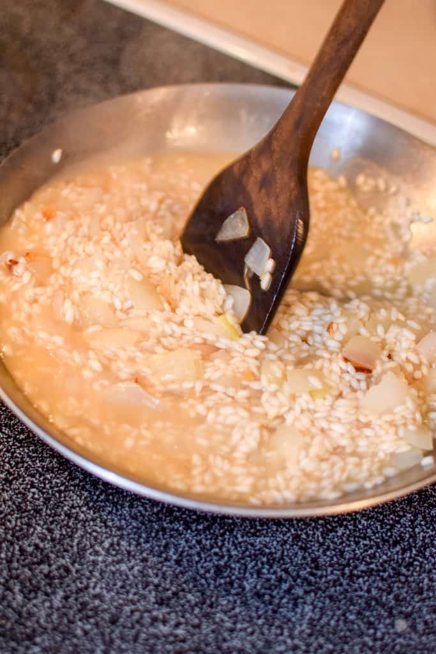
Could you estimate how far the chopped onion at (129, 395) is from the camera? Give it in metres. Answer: 0.48
